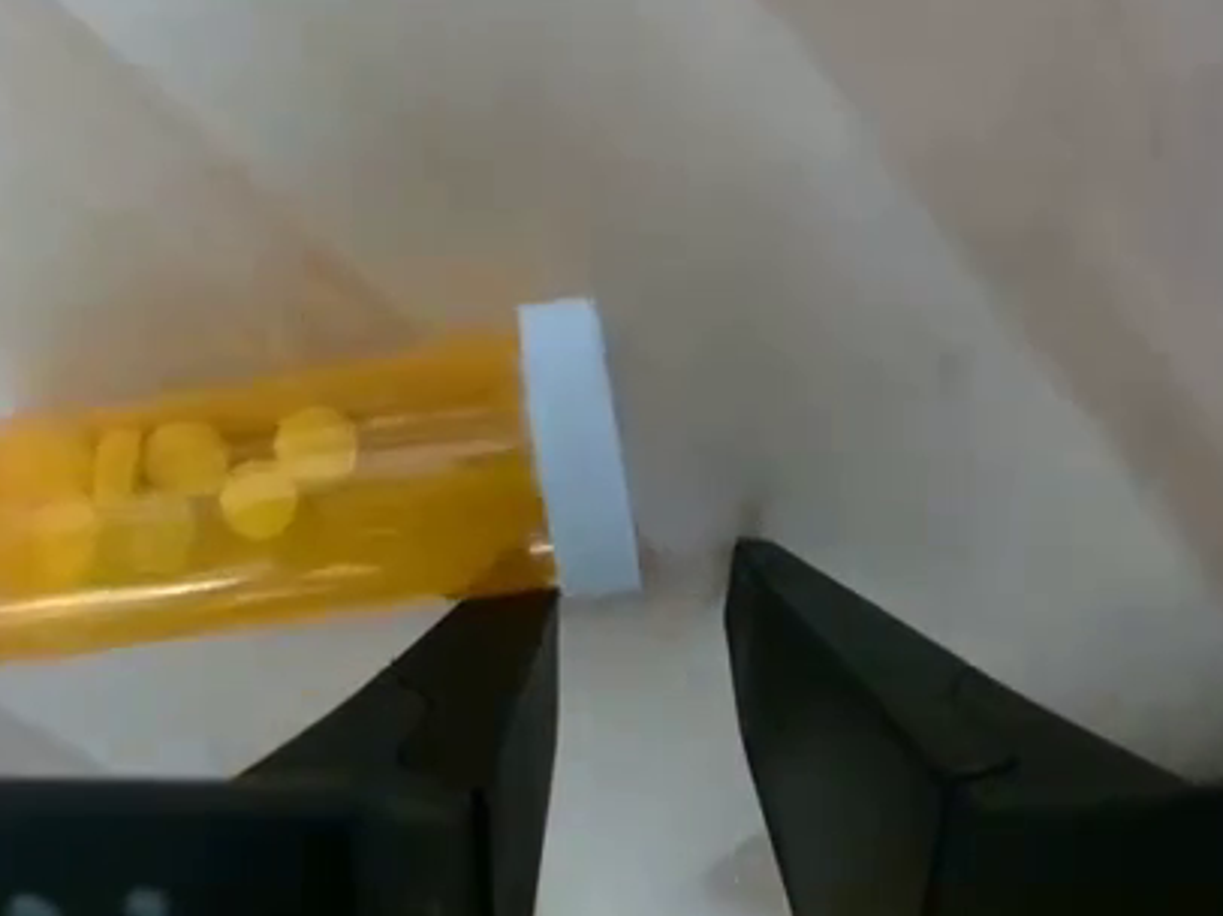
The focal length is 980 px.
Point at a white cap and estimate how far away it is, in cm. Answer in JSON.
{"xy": [564, 369], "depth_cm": 8.9}
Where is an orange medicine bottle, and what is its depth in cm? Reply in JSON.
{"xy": [405, 477], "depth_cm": 8.7}
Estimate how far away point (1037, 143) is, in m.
0.09
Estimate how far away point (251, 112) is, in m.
0.09
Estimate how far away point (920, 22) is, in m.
0.09
